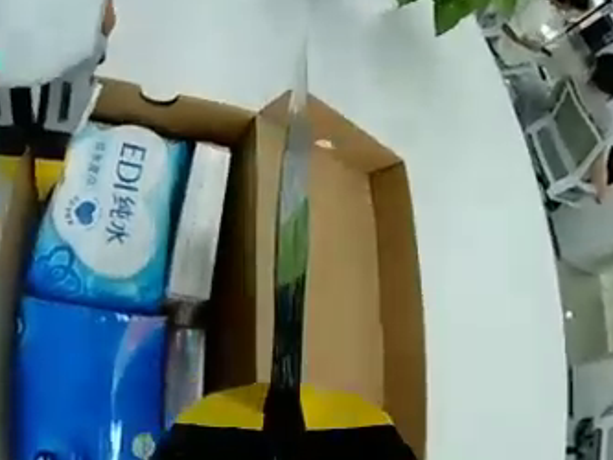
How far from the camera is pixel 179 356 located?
200mm

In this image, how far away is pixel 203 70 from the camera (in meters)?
0.34

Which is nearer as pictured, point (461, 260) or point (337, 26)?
point (461, 260)

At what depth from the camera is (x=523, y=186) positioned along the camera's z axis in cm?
55.3

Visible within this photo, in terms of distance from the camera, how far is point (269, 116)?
0.785 ft

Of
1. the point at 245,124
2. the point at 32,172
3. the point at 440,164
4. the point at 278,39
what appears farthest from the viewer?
the point at 440,164

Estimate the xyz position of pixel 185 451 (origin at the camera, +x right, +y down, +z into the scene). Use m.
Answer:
(-0.026, 0.051, 0.074)

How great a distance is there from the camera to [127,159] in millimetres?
220

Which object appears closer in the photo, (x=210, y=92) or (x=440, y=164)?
(x=210, y=92)

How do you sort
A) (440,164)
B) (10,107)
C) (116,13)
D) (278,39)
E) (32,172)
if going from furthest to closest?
(440,164)
(278,39)
(116,13)
(32,172)
(10,107)

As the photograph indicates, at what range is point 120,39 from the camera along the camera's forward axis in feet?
1.03

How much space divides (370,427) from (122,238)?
0.17 meters

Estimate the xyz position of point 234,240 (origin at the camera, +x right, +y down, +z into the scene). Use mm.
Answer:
(-42, 6, 226)

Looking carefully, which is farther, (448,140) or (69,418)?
(448,140)

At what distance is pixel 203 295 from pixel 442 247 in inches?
11.30

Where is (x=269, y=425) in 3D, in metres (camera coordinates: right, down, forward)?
(-0.008, 0.050, 0.090)

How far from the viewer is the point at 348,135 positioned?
26.6 centimetres

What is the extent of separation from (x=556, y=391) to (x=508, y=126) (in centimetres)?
44.2

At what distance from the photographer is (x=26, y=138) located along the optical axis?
0.552ft

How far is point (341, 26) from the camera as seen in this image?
0.47 meters

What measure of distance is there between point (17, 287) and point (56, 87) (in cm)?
11.7

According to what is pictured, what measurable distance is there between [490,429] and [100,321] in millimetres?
407

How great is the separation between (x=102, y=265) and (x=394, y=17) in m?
0.58
